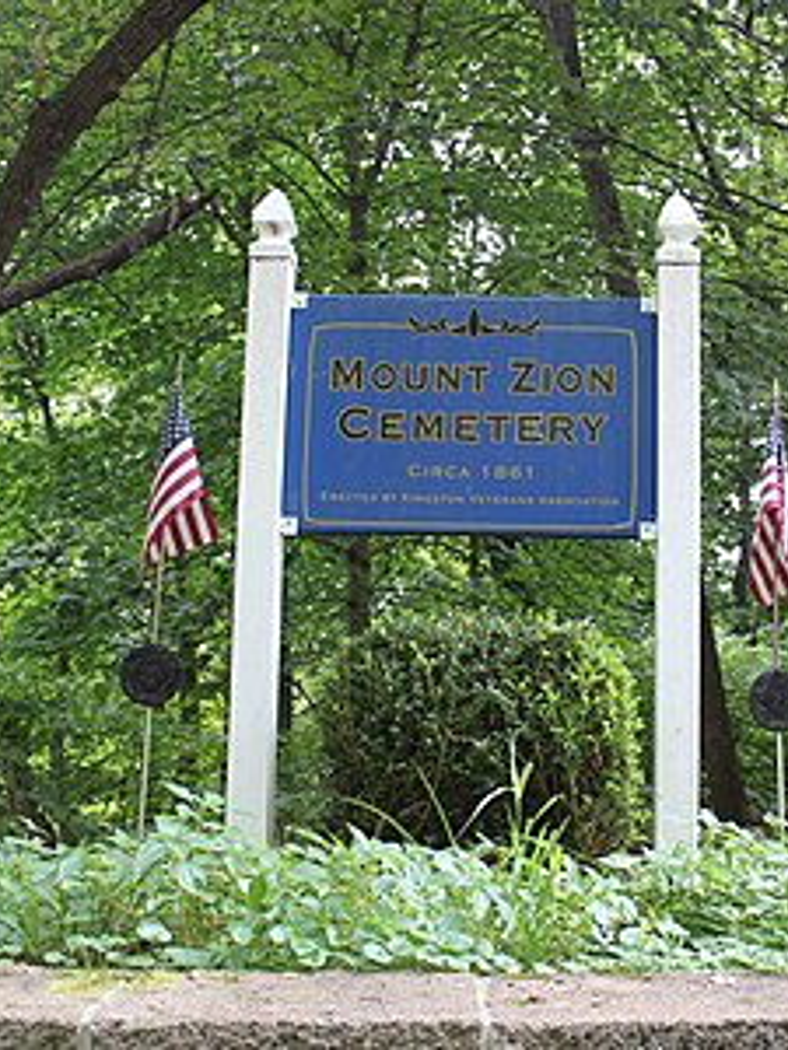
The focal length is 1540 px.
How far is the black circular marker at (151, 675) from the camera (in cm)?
476.6
